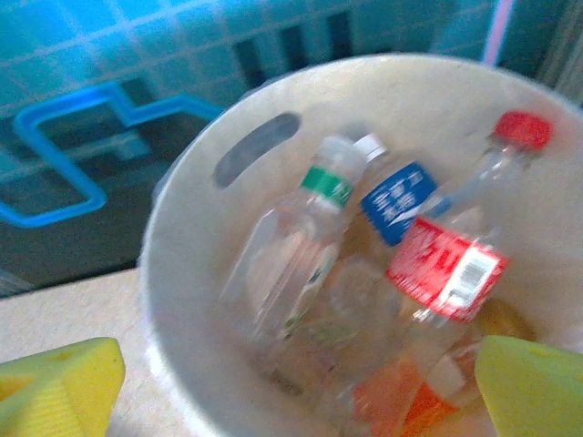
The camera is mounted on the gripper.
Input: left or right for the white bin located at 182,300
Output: left
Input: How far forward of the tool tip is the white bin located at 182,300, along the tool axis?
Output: 0.105 m
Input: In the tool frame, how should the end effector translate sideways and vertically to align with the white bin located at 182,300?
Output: 0.069 m to the left, 0.067 m down
